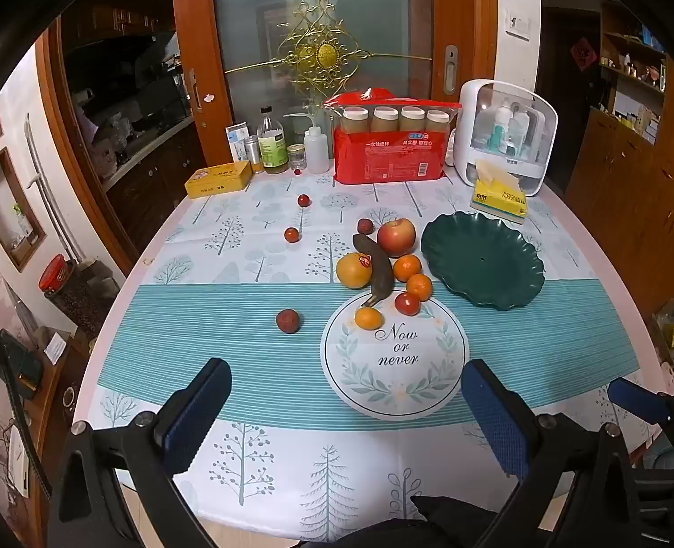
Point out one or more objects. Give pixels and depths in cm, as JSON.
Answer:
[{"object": "white storage case", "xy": [507, 130], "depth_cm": 55.7}, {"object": "empty green scalloped plate", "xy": [483, 259], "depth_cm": 45.0}, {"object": "dark overripe banana", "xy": [376, 266], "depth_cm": 42.5}, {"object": "yellow tin", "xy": [219, 179], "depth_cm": 67.0}, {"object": "red round fruit", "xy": [407, 302], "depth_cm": 37.6}, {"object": "tissue pack", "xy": [499, 195], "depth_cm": 52.4}]

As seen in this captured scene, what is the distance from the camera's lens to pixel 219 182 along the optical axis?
673 millimetres

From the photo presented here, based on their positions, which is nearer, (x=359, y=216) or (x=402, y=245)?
(x=402, y=245)

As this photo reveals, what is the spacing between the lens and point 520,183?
61.2 centimetres

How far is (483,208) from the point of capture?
56.1 cm

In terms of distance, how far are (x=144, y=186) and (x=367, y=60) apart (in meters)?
1.413

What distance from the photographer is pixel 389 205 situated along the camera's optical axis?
591mm

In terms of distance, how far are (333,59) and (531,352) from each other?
822 mm

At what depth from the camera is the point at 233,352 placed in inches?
14.28

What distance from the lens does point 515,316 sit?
0.370 meters

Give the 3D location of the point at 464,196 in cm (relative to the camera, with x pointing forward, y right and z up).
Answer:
(61.6, 31.6, 19.5)

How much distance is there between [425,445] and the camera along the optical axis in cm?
26.0

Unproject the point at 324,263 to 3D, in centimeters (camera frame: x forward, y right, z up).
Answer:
(47.4, -2.1, 1.8)

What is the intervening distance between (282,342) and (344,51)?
0.750 metres

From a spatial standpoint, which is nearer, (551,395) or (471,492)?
(471,492)

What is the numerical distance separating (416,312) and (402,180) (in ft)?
1.356

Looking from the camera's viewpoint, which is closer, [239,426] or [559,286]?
[239,426]

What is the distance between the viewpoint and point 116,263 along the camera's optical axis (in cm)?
111.4
